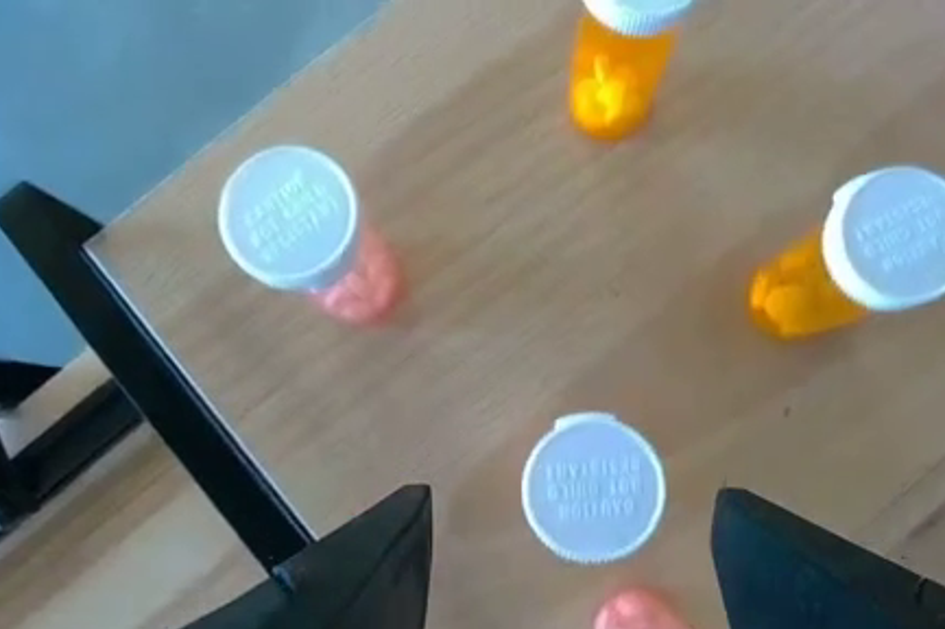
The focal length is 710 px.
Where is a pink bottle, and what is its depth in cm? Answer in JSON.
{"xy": [302, 241], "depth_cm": 13.1}
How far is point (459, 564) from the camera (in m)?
0.188
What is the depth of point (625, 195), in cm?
19.4
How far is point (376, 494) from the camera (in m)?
0.188
